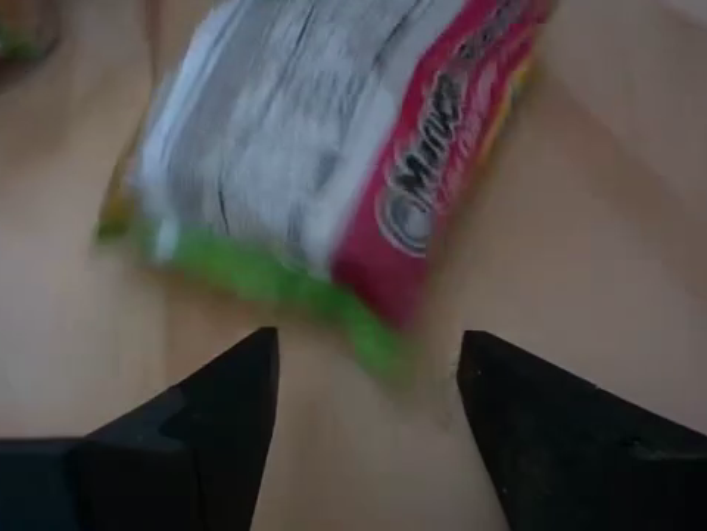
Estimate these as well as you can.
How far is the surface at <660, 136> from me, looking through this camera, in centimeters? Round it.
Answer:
13
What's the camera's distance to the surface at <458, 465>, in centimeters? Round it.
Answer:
10
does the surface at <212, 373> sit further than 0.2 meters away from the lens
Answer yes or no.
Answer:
no
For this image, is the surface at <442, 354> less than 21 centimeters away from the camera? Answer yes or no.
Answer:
yes
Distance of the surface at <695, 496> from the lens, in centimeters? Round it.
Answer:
5
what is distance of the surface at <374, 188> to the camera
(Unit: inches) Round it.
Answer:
5
